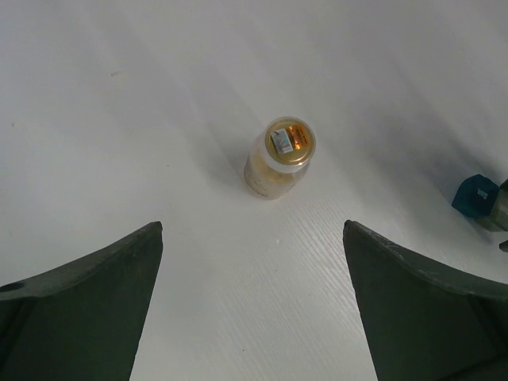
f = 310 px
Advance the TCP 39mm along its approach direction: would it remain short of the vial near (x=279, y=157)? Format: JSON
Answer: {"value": true}
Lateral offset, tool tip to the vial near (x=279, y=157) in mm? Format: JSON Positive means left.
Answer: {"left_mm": -18}
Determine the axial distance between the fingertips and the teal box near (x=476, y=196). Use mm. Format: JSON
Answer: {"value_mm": 117}
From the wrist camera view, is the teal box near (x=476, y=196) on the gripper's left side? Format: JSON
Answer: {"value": false}
